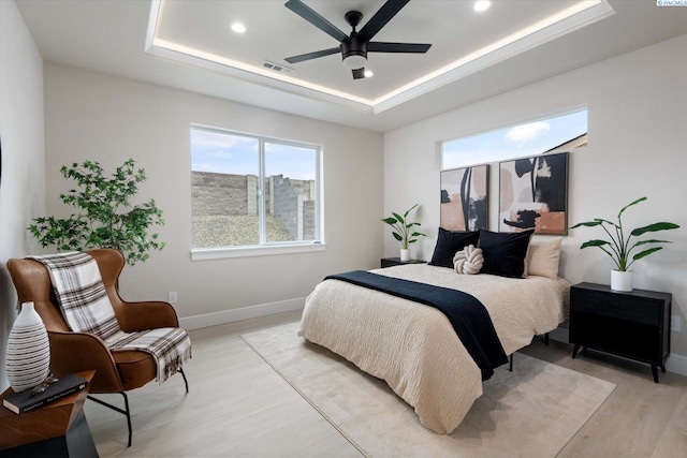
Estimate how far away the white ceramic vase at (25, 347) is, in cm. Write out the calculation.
Edges: (27, 301), (27, 389)
Actual span ≈ 36.6 cm
Span in pixels = 389 - 301 = 88 px
Focal length ≈ 320 px
Distance from the camera = focal length × actual span / span in pixels = 320 × 36.6 / 88 = 133.1 cm
